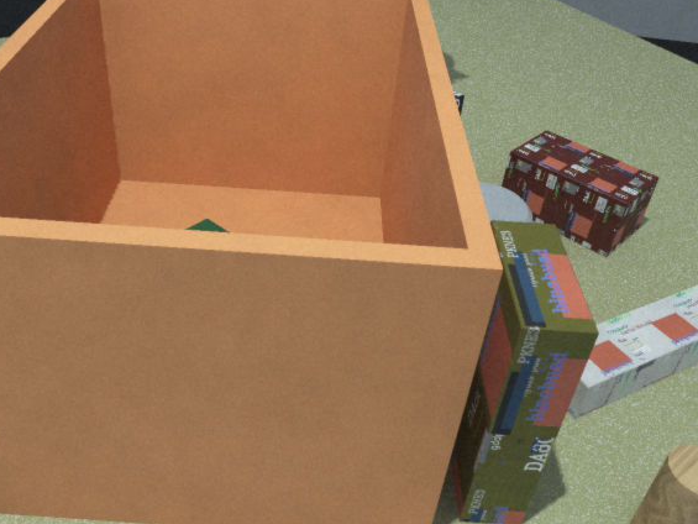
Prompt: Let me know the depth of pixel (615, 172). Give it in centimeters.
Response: 72.4 cm

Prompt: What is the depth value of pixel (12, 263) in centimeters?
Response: 32.2 cm

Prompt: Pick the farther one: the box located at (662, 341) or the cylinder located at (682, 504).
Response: the box

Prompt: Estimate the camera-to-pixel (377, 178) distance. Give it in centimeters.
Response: 74.8 cm

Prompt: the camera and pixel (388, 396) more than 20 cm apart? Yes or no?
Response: yes

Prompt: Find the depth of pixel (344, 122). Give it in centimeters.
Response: 70.8 cm

